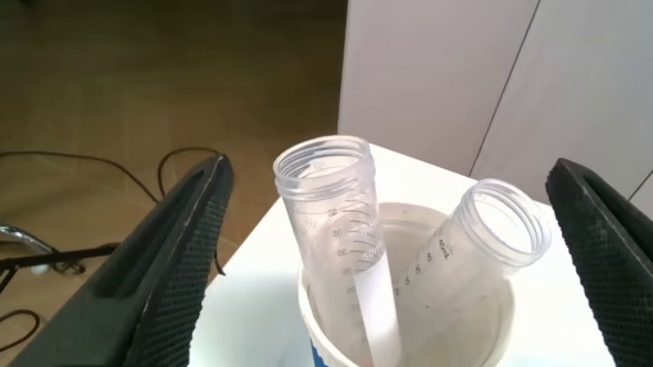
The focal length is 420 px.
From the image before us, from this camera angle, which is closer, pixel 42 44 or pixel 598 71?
pixel 598 71

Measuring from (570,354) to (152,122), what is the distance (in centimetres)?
160.8

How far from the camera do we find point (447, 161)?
1124mm

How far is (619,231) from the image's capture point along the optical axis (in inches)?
3.38

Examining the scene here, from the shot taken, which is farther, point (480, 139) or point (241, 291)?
point (480, 139)

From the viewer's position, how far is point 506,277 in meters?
0.14

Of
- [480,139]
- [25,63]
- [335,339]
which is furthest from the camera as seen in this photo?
[25,63]

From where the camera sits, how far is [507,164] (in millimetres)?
1107

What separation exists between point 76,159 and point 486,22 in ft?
4.38

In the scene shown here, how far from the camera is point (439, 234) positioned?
138 mm

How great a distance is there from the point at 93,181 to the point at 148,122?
32.0 centimetres

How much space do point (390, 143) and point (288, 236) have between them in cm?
83.3

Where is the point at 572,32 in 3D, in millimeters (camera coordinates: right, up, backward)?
(517, 316, -835)

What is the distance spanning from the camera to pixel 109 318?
72 mm

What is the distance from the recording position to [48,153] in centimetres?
144.8

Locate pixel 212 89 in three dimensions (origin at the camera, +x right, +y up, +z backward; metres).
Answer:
(-0.469, 0.391, -1.747)

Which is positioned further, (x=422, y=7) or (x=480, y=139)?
(x=480, y=139)

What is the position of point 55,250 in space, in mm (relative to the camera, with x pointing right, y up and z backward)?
(-691, -173, -1096)

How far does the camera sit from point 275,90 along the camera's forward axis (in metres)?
1.76

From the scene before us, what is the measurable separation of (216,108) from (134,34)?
28.92 inches

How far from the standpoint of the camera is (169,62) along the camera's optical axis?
1869 mm

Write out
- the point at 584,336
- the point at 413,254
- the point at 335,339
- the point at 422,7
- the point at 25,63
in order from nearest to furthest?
the point at 335,339, the point at 413,254, the point at 584,336, the point at 422,7, the point at 25,63

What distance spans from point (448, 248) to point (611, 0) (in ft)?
2.96
